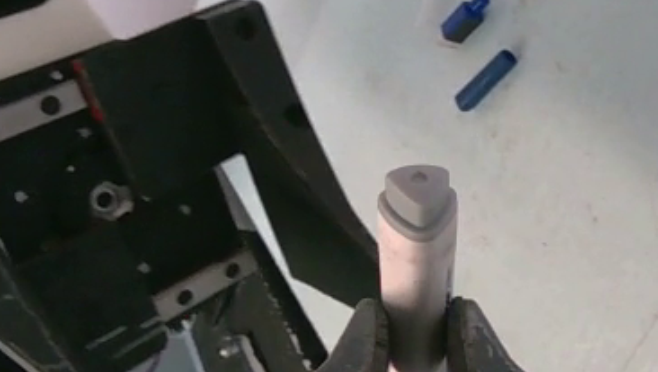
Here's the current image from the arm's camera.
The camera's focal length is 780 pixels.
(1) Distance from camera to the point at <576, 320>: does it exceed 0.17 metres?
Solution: yes
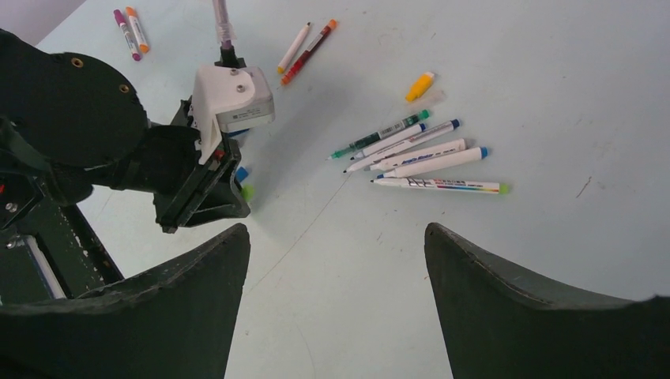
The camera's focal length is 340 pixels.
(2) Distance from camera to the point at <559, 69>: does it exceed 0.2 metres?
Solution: yes
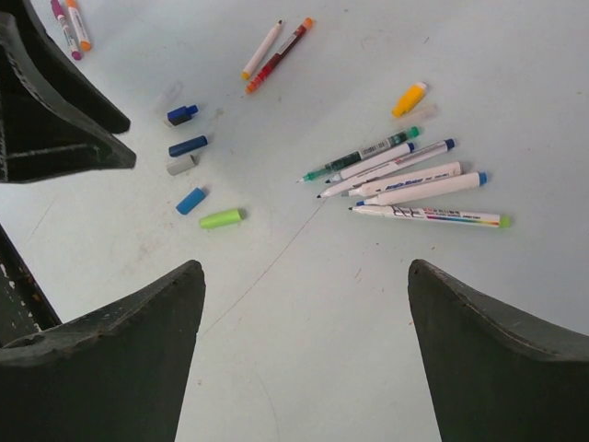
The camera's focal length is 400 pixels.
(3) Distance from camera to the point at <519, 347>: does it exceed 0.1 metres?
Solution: no
